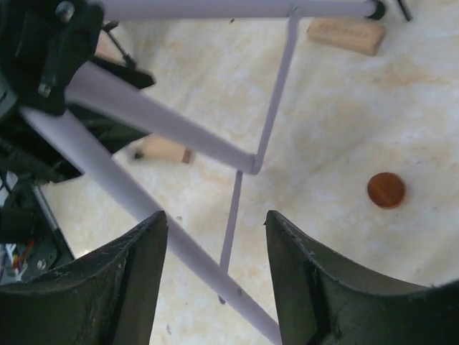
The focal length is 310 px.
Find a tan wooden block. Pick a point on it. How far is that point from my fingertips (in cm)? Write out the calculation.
Where the fingertips would meet: at (214, 217), depth: about 14.9 cm
Tan wooden block: at (353, 35), depth: about 30.8 cm
Ahead = object depth - fingertip depth = 30.8 - 14.9 = 15.9 cm
Right of the fingertips: about 13.4 cm
Down from the fingertips: about -15.9 cm
Total distance = sqrt(ahead^2 + right^2 + down^2) = sqrt(15.9^2 + 13.4^2 + (-15.9)^2) = 26.2 cm
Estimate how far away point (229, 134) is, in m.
0.377
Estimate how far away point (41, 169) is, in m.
0.190
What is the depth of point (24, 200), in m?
0.558
